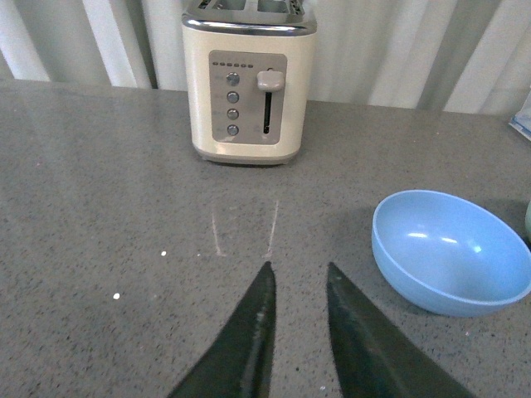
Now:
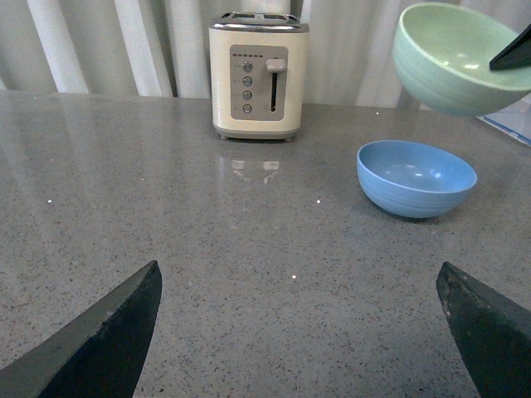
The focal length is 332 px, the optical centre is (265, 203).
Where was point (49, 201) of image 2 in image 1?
out of view
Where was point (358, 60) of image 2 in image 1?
[375, 52]
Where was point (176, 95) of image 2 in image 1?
[155, 86]
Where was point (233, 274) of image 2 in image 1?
out of view
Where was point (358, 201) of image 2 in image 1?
[370, 273]
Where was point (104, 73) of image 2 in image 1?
[67, 57]
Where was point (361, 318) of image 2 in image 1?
out of view
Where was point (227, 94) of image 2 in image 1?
[208, 111]
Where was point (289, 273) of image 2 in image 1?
out of view
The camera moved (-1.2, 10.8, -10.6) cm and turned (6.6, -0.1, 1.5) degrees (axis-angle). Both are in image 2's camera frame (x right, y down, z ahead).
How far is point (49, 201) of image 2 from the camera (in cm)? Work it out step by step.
Same point in image 1: out of view, so can't triangulate
Depth by eye ≈ 40.2 cm
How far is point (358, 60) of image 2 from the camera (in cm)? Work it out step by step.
Same point in image 1: (375, 52)
Lens distortion: small
With the camera's turn undone = (375, 52) rotated by (-6.6, 0.1, -1.5) degrees = (367, 93)
Shift in y = 93 - 60 = 33 px
Pixels from centre = 93 - 203 = -110 px
Depth = (focal length × move down - pixels from centre × move ahead) / shift = (332 × 10.8 - (-110) × (-10.6)) / 33 = (3585.6 - 1166) / 33 = 2419.6 / 33 = 73.3 cm
